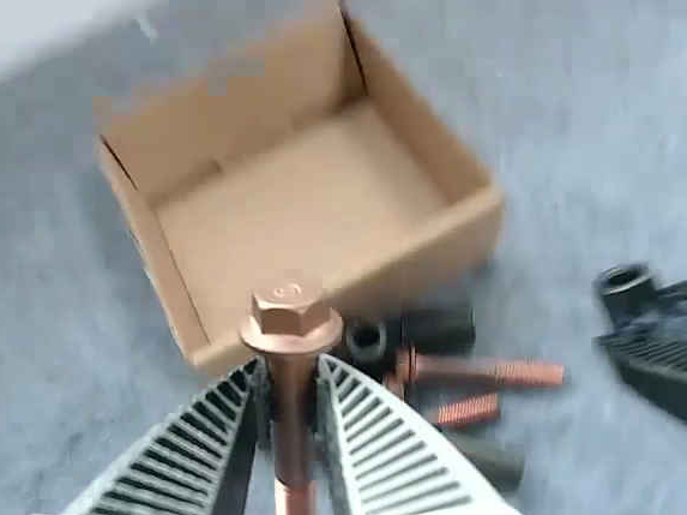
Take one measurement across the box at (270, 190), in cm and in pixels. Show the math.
Real span: about 15.8 cm
Endpoints: (139, 251), (435, 115)
Span in the image = sqrt((435 - 139)^2 + (251 - 115)^2) = 326 px
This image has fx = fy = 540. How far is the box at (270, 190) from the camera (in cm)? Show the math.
Distance = focal length * real span / span in the image = 540 * 15.8 / 326 = 26.2 cm
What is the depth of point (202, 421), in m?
0.10
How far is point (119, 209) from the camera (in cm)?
33.1
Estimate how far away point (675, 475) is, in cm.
22.2
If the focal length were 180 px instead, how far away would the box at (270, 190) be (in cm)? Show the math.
Distance = focal length * real span / span in the image = 180 * 15.8 / 326 = 8.7 cm
